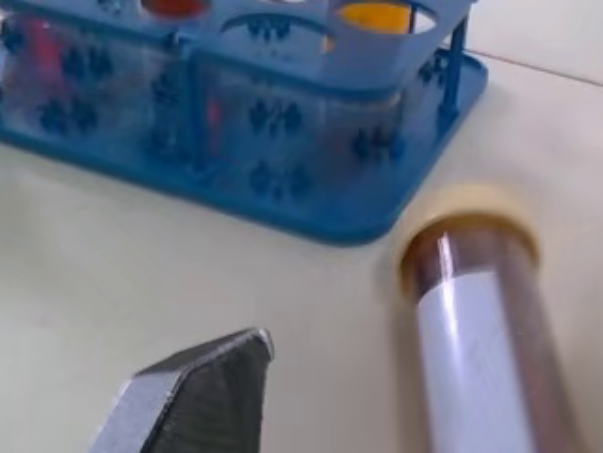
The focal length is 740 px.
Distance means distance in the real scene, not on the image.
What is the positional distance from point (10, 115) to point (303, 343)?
4.58 inches

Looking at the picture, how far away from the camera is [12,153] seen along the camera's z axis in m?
0.226

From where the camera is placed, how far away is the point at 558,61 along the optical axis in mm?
296

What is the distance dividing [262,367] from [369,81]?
9.9 cm

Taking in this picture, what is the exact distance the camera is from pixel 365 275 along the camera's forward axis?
0.621 ft

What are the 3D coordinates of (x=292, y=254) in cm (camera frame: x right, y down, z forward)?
(-0.2, 0.7, 19.5)

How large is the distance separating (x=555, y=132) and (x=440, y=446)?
0.154 m

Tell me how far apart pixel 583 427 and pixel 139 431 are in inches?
4.23

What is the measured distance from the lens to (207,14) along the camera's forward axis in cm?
20.2

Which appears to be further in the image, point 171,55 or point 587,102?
point 587,102

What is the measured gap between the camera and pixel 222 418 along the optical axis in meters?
0.085

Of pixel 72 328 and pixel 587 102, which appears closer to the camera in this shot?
pixel 72 328

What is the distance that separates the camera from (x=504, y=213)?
0.554ft

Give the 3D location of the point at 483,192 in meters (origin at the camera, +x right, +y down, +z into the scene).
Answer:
(0.043, -0.008, 0.174)

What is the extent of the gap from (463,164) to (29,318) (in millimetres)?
127

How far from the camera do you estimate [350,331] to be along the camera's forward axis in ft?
0.568

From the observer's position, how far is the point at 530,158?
233mm

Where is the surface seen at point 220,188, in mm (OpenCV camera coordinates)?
(-21, -10, 207)

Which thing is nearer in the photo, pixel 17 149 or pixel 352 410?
pixel 352 410

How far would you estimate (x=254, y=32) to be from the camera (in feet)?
0.663

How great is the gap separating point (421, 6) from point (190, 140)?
78 mm
